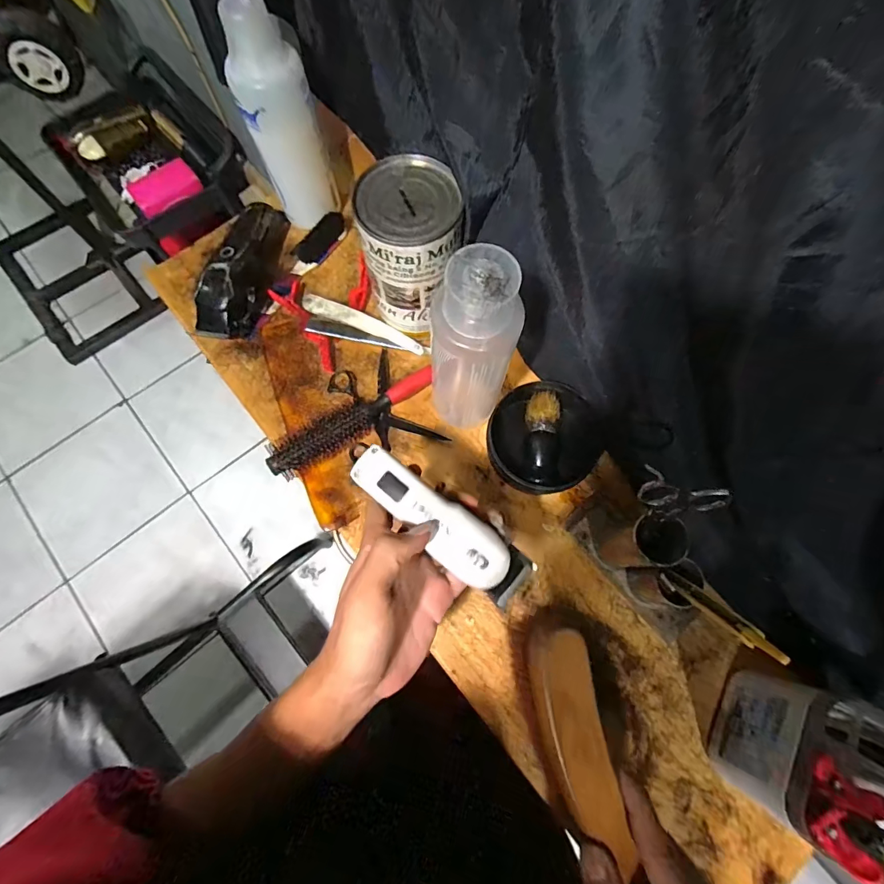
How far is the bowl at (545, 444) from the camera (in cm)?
40.2
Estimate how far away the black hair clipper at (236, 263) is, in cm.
44.7
